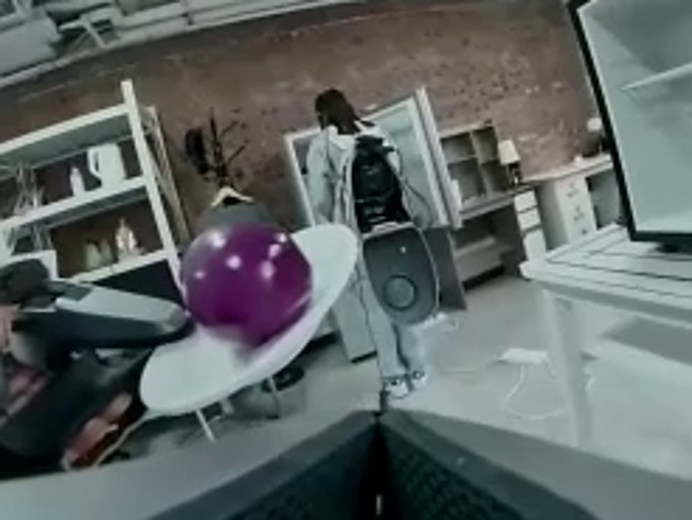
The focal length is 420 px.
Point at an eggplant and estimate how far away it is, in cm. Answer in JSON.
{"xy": [237, 276], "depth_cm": 13.6}
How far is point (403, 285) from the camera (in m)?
1.965
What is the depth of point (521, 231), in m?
3.230
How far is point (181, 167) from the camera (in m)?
2.891
